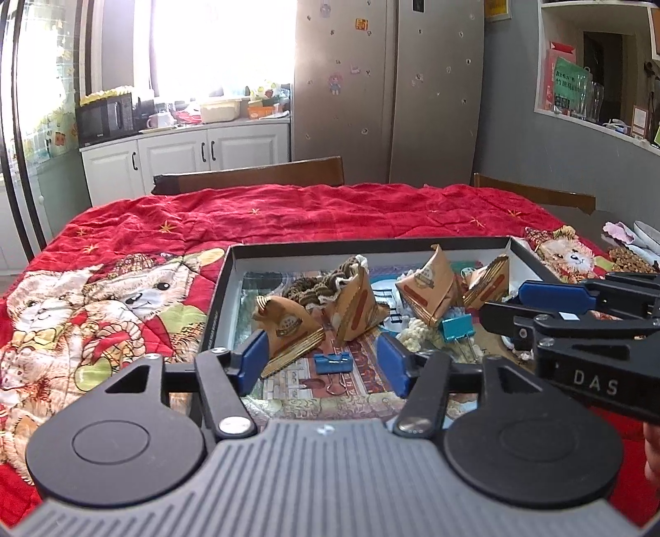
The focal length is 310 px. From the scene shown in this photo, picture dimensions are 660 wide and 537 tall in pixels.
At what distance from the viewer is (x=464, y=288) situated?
26.0 centimetres

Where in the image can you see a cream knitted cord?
[417,332]

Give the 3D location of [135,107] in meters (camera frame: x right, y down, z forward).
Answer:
(-1.146, -0.930, 1.403)

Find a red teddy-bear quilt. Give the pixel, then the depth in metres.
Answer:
[136, 264], 0.323 metres

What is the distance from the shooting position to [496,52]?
3.620ft

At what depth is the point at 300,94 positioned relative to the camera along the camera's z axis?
1.174 m

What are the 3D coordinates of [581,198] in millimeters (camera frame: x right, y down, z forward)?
(784, -199, 689)

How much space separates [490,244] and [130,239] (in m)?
0.469

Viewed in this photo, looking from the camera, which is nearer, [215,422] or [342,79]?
[215,422]

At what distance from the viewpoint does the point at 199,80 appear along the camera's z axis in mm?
1731

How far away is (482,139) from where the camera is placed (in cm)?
137.5

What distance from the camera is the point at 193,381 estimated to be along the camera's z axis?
9.1 cm

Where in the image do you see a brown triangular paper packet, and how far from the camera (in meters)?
[288, 326], 0.204 meters

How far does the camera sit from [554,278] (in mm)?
255

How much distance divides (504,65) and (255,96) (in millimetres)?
1423

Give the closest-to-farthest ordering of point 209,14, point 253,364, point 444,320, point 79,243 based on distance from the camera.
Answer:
1. point 253,364
2. point 444,320
3. point 79,243
4. point 209,14

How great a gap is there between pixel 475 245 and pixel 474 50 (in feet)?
4.597

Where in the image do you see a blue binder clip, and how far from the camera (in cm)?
(332, 364), 21.0 cm

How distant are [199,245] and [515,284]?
38.6 centimetres

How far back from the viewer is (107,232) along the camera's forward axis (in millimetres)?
389

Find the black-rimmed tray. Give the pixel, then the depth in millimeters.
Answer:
(215, 305), 217 millimeters

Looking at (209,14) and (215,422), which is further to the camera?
(209,14)
